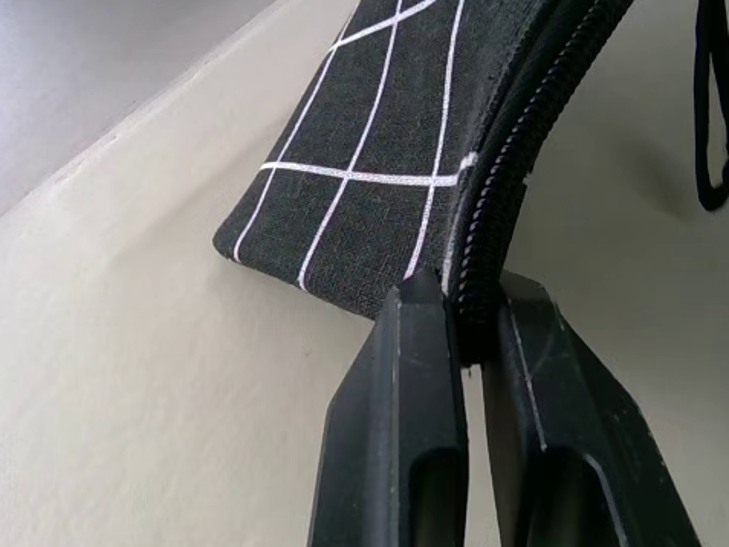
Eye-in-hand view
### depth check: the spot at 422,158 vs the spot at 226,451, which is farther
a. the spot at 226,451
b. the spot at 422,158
a.

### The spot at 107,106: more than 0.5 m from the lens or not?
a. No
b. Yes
a.

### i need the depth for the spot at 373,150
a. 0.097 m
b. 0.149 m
b.

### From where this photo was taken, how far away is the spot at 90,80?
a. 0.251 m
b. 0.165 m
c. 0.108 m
a.

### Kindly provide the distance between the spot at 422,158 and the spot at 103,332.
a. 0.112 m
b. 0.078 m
a.

